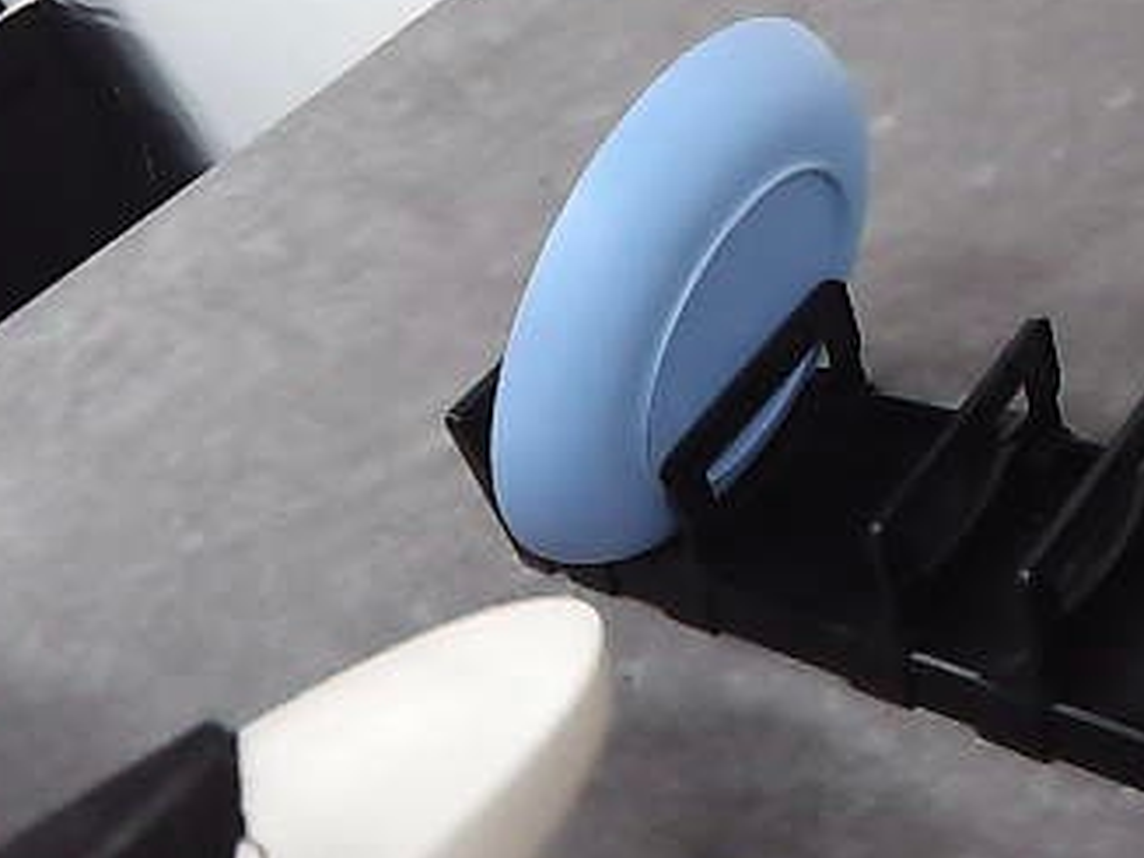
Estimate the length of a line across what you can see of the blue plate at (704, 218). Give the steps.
True size ≈ 18.3 cm
Edge pixels: (509, 526), (829, 54)
Size in pixels = sqrt((829 - 509)^2 + (526 - 54)^2) = 570 px
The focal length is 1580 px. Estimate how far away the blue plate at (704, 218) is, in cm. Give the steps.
Distance = focal length * true size / size in pixels = 1580 * 18.3 / 570 = 50.7 cm
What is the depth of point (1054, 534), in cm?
44.7
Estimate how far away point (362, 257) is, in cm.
84.8
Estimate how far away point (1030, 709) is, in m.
0.468
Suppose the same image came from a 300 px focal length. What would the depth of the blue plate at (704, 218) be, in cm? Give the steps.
Distance = focal length * true size / size in pixels = 300 * 18.3 / 570 = 9.6 cm
